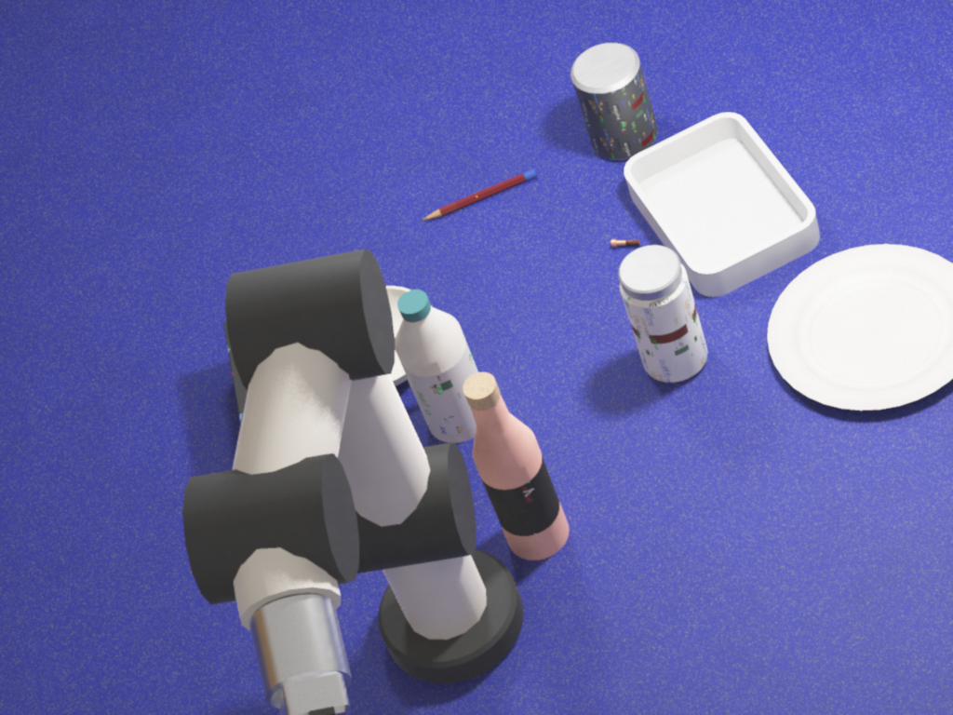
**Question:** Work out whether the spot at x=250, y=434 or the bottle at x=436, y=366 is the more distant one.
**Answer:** The bottle at x=436, y=366

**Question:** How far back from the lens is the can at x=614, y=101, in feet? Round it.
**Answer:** 8 feet

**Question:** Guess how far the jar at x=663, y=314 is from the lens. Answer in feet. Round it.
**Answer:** 7 feet

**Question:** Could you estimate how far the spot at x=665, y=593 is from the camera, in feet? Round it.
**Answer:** 7 feet

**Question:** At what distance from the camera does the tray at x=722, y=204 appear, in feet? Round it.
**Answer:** 8 feet

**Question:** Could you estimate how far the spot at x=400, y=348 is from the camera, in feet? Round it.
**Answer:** 8 feet

